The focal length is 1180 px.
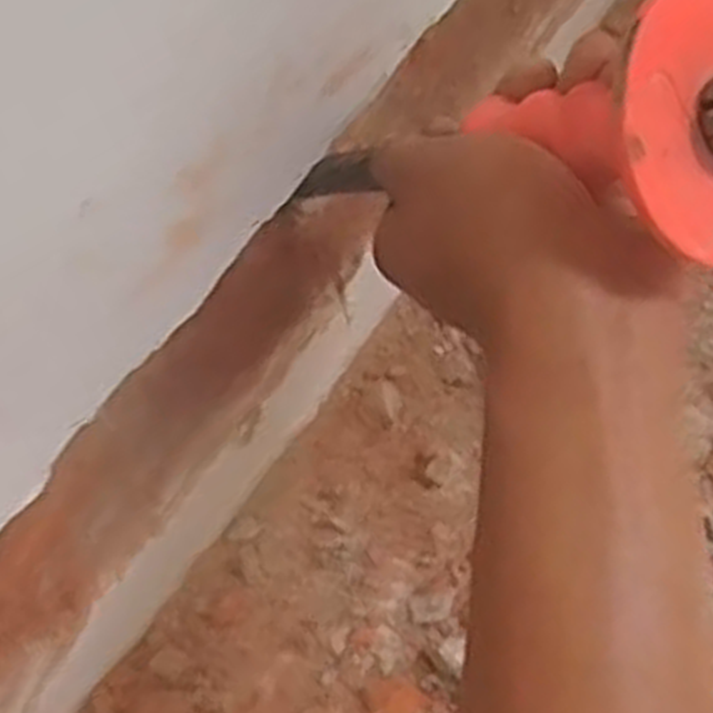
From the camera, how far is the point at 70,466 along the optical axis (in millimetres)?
467

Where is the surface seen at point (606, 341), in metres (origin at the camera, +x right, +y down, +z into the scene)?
(0.068, -0.004, 0.321)

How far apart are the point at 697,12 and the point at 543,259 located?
0.076 metres

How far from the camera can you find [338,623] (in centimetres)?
50.8

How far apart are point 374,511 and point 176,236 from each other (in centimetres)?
20.7

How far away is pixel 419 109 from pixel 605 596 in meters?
0.289

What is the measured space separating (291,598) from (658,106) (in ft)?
0.950

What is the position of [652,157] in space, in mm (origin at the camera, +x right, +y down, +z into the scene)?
(76, -51, 301)

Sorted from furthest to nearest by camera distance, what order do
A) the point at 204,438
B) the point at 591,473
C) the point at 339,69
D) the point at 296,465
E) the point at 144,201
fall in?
the point at 296,465, the point at 204,438, the point at 339,69, the point at 144,201, the point at 591,473

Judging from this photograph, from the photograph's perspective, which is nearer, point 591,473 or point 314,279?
point 591,473

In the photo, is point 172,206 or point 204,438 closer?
point 172,206

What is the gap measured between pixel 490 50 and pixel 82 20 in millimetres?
266

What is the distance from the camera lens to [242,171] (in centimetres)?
36.5

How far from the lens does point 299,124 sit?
381 millimetres

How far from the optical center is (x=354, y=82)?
0.397 metres

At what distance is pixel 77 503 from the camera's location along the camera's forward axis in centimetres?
46.3

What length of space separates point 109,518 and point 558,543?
0.725ft

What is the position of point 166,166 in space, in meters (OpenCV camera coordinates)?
(-0.054, -0.054, 0.332)

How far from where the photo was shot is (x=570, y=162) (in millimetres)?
344

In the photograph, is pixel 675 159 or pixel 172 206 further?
pixel 172 206

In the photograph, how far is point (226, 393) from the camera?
0.482 m

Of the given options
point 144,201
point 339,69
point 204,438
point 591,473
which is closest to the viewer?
point 591,473

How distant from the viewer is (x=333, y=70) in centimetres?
37.7
